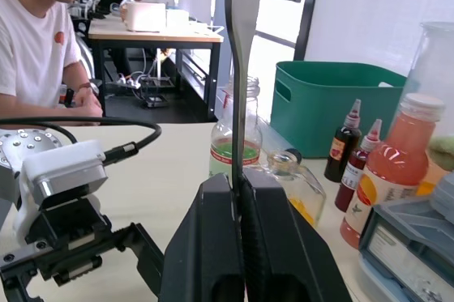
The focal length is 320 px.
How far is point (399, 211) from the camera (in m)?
0.33
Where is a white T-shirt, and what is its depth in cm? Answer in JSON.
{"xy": [2, 49], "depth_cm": 82.2}
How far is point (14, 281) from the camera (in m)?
0.18
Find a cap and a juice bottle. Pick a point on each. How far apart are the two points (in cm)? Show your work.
Cap: pixel (419, 106), depth ≈ 33.0 cm
Juice bottle: pixel (396, 168), depth ≈ 35.4 cm
Difference in the image plane ≈ 6.7 cm
Depth difference = 35.4 − 33.0 = 2.4 cm
Straight-line distance = √(difference in the image plane² + depth difference²) = √(6.7² + 2.4²) = 7.1 cm
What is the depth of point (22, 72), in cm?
90.0
